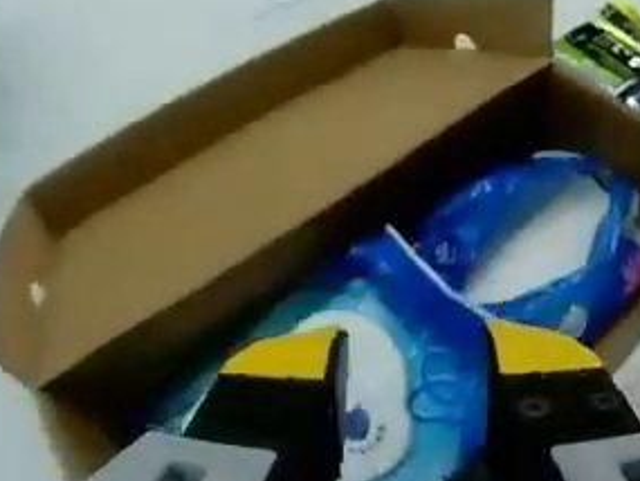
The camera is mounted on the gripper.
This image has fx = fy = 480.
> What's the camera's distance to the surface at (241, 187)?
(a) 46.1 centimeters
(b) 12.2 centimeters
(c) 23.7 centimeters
c
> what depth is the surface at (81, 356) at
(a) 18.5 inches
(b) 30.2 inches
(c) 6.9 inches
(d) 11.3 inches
c
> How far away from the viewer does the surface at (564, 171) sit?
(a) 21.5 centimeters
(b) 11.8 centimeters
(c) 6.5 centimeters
a
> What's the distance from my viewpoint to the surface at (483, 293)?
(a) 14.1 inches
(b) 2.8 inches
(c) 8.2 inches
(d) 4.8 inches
c
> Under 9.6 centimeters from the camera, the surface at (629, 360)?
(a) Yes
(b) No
b
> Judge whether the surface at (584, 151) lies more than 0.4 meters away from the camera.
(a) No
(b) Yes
a
